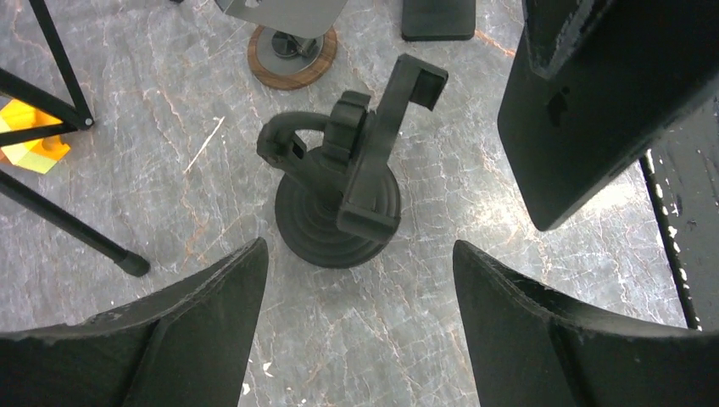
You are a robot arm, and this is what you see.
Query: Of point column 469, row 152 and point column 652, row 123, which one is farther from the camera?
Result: point column 469, row 152
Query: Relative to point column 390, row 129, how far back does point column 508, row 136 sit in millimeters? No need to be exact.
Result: 54
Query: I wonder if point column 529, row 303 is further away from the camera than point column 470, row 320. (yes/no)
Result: No
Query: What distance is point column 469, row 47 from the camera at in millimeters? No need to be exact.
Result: 349
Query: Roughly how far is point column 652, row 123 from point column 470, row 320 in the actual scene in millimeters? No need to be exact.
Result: 76
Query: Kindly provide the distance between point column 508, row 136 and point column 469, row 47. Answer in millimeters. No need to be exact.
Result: 193
